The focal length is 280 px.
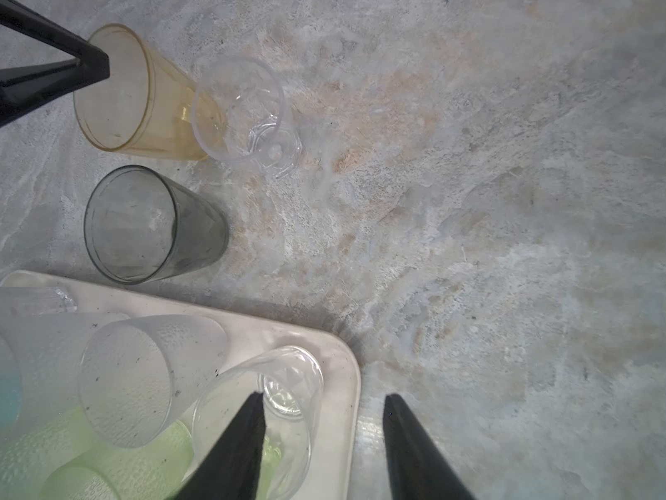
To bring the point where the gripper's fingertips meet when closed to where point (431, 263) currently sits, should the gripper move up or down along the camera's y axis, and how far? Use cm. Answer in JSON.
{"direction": "up", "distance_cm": 4.0}

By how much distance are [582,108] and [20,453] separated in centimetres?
45.4

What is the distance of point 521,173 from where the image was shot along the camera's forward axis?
0.213m

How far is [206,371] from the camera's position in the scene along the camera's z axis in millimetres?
203

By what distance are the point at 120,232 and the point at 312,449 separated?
0.219 m

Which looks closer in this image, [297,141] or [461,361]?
[461,361]

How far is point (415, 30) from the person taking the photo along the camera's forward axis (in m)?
0.230

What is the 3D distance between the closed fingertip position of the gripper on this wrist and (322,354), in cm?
14.0

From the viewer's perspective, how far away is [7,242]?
0.986 ft

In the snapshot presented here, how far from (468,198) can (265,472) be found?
23.7cm

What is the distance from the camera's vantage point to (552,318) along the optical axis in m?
0.206

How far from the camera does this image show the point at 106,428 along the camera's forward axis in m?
0.174

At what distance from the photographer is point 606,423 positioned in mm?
198

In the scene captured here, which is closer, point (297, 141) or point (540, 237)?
point (540, 237)

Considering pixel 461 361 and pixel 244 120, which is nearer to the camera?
pixel 461 361

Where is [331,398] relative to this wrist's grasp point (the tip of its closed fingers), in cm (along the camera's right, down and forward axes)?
(0.2, 6.3, 13.4)

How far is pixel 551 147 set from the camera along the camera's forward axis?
21.0 cm

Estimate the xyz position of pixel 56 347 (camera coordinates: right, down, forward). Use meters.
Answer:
(-0.191, 0.063, 0.188)

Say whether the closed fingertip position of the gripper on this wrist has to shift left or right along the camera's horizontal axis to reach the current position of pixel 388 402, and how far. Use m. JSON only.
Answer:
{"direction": "right", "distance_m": 0.022}

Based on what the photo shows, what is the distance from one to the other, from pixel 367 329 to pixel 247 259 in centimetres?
11.9

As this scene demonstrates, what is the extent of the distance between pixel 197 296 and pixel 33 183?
232mm

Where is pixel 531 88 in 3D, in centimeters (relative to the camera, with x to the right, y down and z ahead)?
(14.8, -11.3, 21.3)

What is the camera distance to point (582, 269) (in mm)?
204

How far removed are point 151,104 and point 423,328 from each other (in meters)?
0.242

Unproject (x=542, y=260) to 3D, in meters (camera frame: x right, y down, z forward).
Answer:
(0.152, 0.007, 0.209)
